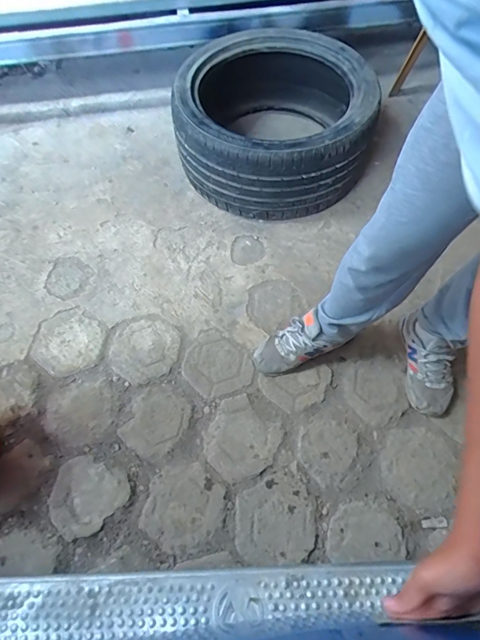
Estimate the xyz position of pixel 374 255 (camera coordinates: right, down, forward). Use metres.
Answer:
(0.210, -0.101, 0.616)

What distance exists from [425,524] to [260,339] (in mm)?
560

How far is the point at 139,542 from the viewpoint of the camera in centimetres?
84.6

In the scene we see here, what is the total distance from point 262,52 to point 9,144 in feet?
3.44

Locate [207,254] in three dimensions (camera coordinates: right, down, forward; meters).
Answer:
(-0.100, -0.201, 1.200)

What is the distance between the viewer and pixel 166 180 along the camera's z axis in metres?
1.36

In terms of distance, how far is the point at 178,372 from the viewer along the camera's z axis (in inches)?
40.33

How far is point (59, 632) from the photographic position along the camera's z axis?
623mm

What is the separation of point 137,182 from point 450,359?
1155mm

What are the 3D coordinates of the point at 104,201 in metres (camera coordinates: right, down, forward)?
(-0.469, -0.409, 1.359)

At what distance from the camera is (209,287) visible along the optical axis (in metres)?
1.15

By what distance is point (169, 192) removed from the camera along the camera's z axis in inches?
52.83

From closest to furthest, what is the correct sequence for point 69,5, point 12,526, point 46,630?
point 46,630
point 12,526
point 69,5

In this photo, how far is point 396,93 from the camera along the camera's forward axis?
59.80 inches

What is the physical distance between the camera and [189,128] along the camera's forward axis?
110.7 centimetres

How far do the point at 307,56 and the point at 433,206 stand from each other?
1168mm

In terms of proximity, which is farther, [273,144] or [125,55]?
[125,55]

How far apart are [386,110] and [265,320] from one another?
1032 millimetres

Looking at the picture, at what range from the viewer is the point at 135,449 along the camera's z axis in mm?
937

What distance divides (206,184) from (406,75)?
3.045ft

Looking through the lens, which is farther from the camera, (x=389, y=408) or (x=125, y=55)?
(x=125, y=55)

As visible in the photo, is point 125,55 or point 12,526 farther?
point 125,55

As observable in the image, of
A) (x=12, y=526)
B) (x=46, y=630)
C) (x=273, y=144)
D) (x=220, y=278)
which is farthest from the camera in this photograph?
(x=220, y=278)
